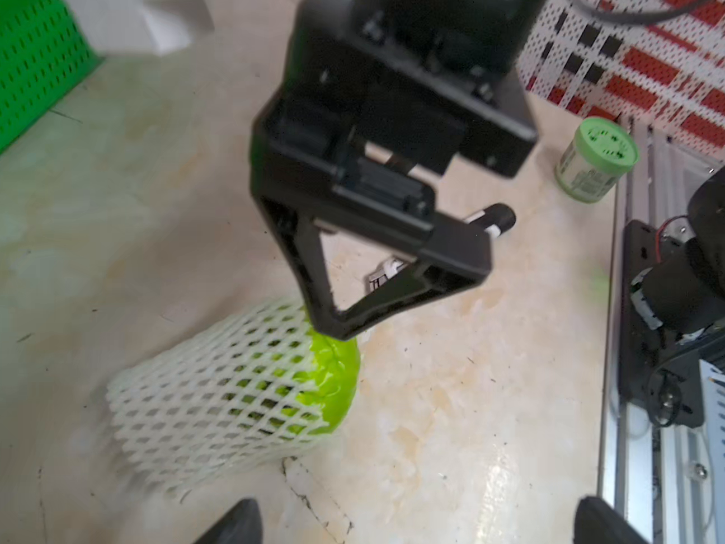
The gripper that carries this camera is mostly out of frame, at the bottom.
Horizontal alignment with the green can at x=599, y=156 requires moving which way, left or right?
right
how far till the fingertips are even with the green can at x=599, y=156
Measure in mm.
330
